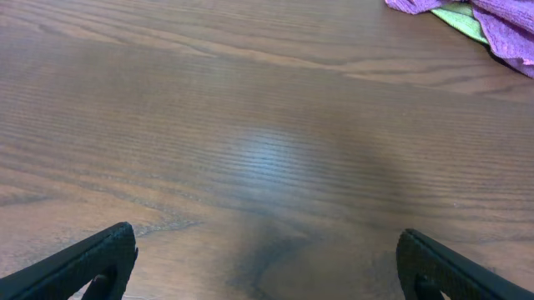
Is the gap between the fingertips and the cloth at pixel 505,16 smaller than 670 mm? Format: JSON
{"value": true}

